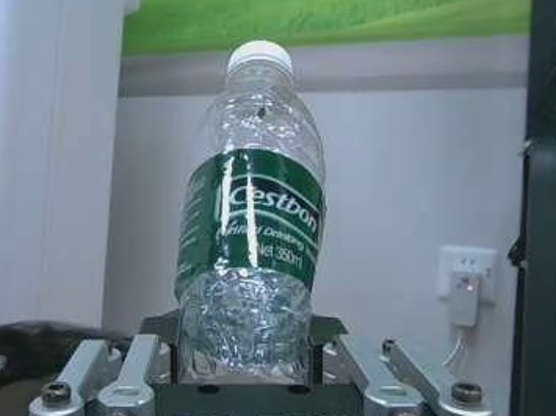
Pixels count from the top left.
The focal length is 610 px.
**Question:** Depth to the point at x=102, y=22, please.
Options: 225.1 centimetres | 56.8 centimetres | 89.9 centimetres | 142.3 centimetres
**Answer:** 89.9 centimetres

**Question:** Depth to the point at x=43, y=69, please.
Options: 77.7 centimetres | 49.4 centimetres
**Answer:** 77.7 centimetres

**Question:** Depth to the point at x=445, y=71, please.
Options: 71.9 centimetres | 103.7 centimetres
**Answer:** 103.7 centimetres

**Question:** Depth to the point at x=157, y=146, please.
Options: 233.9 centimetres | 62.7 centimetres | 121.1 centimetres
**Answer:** 121.1 centimetres

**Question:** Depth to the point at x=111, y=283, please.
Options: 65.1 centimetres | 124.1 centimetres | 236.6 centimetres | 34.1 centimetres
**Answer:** 124.1 centimetres

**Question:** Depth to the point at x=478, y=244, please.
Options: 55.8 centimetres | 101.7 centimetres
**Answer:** 101.7 centimetres

